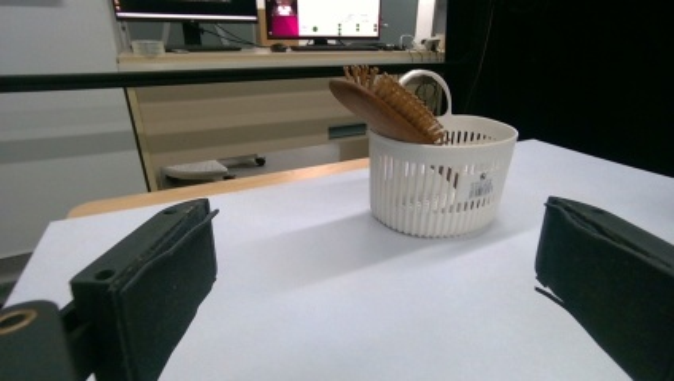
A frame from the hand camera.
The handle is the goal: which vertical direction on screen gets the basket at <436, 183> there?
up
width of the wooden hairbrush more than 3 cm?
yep
quick one: in the image, would the basket at <436, 183> go down or up to get to the wooden hairbrush?
up
